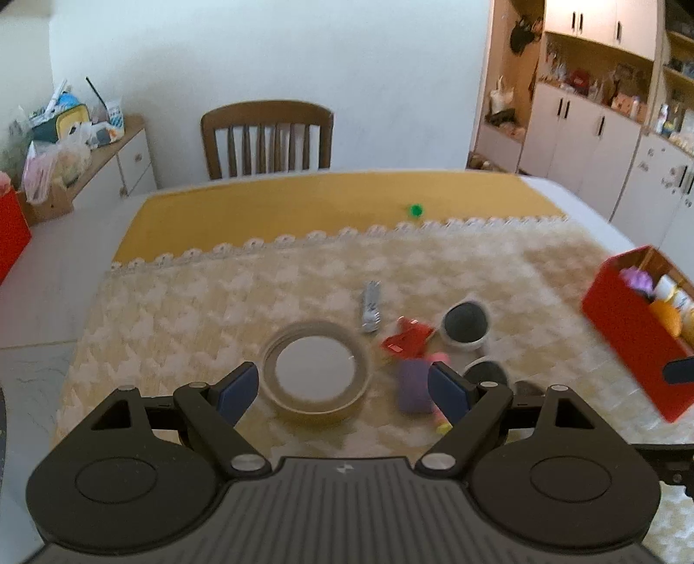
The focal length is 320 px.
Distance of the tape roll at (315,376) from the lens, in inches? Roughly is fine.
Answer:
8 in
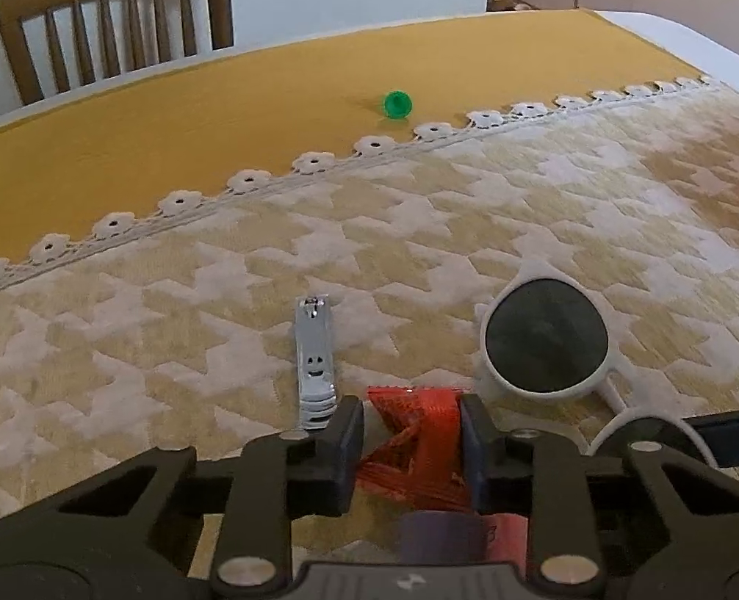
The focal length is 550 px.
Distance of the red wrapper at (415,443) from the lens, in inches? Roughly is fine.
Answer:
5 in
